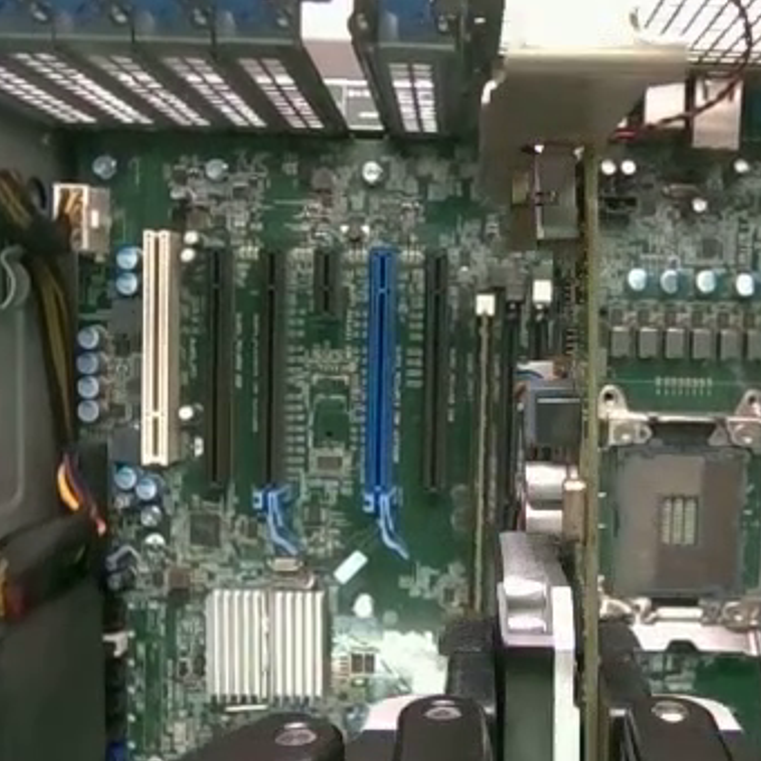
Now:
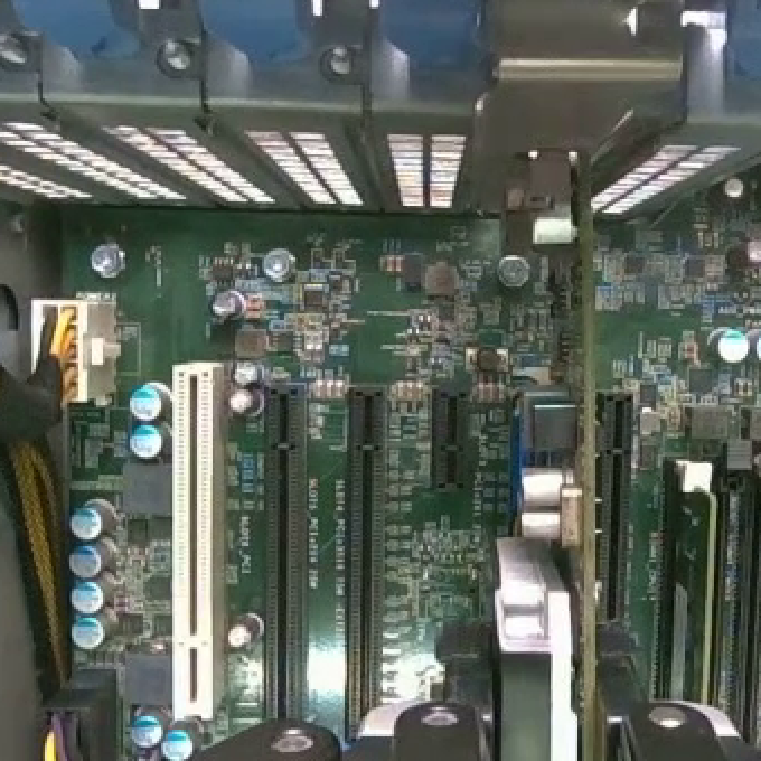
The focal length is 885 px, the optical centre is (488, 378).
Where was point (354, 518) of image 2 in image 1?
[264, 338]
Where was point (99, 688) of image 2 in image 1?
[95, 447]
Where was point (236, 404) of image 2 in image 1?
[185, 257]
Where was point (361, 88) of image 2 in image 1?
[212, 31]
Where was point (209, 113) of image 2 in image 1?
[138, 45]
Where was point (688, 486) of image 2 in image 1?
[479, 312]
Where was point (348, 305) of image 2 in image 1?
[262, 196]
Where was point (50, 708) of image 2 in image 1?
[62, 449]
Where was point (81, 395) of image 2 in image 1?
[84, 245]
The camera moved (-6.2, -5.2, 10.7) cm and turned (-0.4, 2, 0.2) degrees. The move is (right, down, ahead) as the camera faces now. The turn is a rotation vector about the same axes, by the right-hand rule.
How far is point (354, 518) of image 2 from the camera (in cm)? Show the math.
In image 1: (264, 338)
Lens distortion: small
Without the rotation = (264, 338) rotated by (0.4, -2, -0.2) degrees = (231, 332)
Parallax in y = 332 − 518 = -186 px
Pixels from centre = 332 − 378 = -46 px
Depth = (focal length × move down − pixels from centre × move ahead) ÷ parallax = (885 × (-5.2) − (-46) × 10.7) ÷ (-186) = (-4602 − (-492.2)) ÷ (-186) = -4109.8 ÷ (-186) = 22.1 cm
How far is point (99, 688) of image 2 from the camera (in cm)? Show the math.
In image 1: (95, 447)
Lens distortion: small
Without the rotation = (95, 447) rotated by (0.4, -2, -0.2) degrees = (58, 443)
Parallax in y = 443 − 688 = -245 px
Pixels from centre = 443 − 378 = 65 px
Depth = (focal length × move down − pixels from centre × move ahead) ÷ parallax = (885 × (-5.2) − 65 × 10.7) ÷ (-245) = (-4602 − 695.5) ÷ (-245) = -5297.5 ÷ (-245) = 21.6 cm
